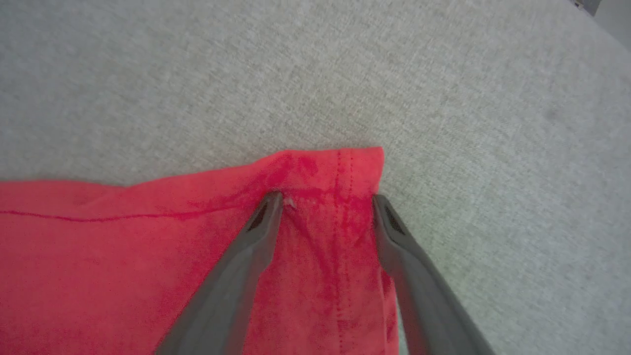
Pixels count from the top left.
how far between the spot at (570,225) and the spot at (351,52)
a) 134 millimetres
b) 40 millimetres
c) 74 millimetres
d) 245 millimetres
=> a
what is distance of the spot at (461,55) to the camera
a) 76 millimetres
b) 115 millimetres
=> b
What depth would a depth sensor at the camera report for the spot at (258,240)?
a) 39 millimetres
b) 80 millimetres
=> b
